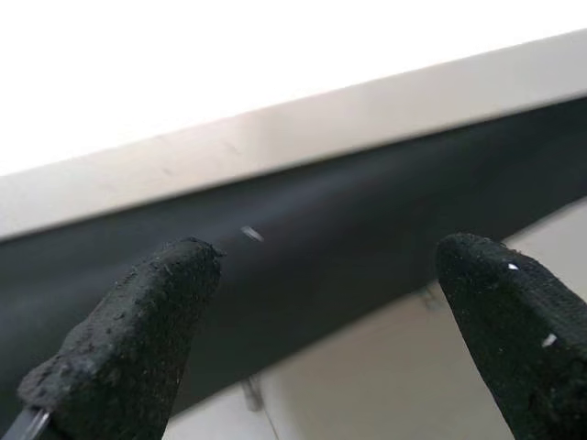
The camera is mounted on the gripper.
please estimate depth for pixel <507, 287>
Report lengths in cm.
7.0 cm
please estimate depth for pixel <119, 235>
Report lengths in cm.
14.6 cm
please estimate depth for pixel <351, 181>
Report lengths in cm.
16.6 cm
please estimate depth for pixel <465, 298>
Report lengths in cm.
8.7 cm
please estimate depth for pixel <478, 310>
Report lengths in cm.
8.1 cm
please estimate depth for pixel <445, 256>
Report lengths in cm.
9.7 cm
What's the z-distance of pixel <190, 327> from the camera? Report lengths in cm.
8.4 cm
